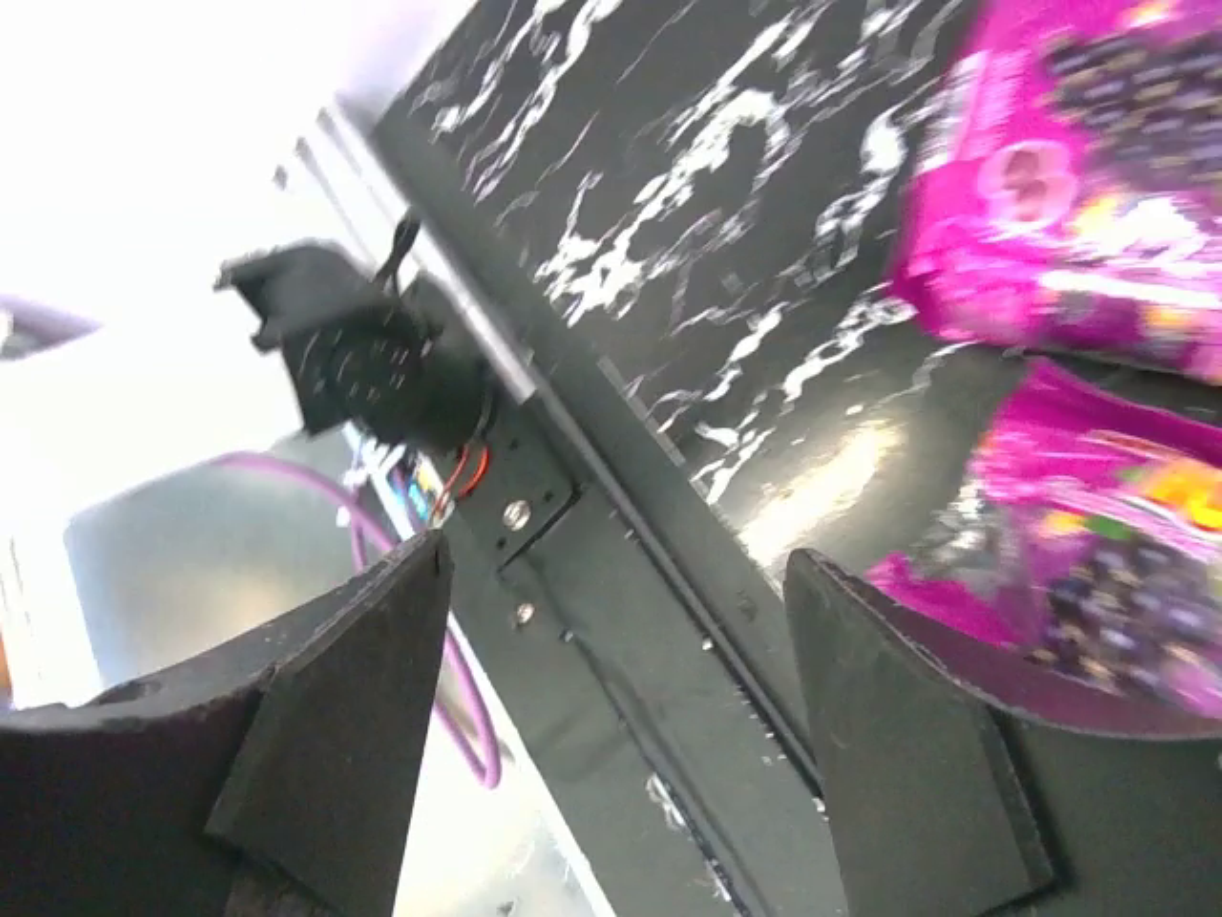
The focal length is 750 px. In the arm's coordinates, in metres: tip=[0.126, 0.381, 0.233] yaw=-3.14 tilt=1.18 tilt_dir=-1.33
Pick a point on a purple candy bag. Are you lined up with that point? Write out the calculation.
Purple candy bag: pixel (1066, 201)
Where the gripper would land if lowered straight down: (863, 611)
Error right in the picture ≈ 0.096 m
Error up in the picture ≈ 0.130 m
Picture right, in the arm's axes = (cos(yaw), sin(yaw)) = (cos(-3.14), sin(-3.14)) = (-1.000, -0.002)
Picture up, in the arm's axes = (-sin(yaw), cos(yaw)) = (0.002, -1.000)
Move = error right * picture right + error up * picture up = 0.096 * (-1.000, -0.002) + 0.130 * (0.002, -1.000) = (-0.096, -0.130) m
Target = tip + move = (0.126, 0.381) + (-0.096, -0.130) = (0.030, 0.251) m
Length of the move = sqrt((-0.096)^2 + (-0.130)^2) = 0.162 m
Lined up (within 0.02 m)? 0.162 >= 0.02, so no
